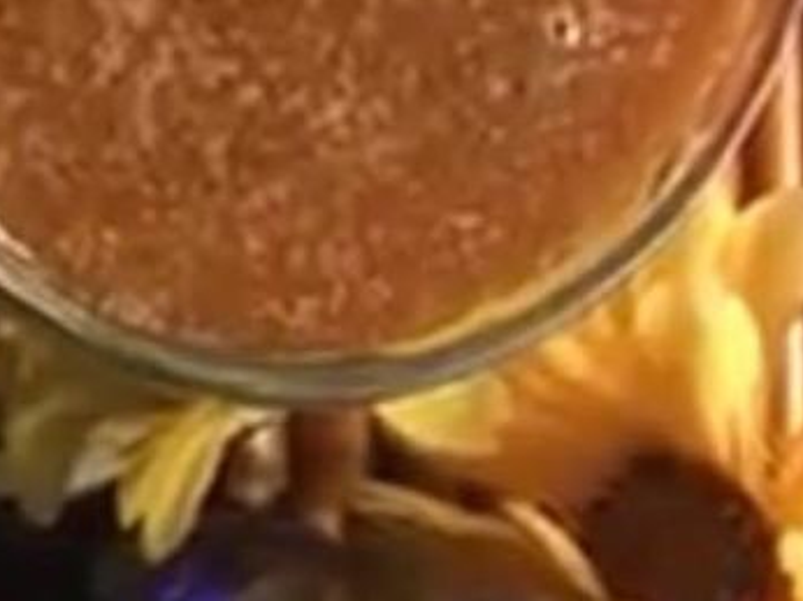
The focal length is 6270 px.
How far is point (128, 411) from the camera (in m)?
0.540
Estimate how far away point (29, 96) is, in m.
0.518
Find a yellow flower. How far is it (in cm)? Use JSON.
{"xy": [117, 446], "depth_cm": 54.0}
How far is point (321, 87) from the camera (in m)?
0.526
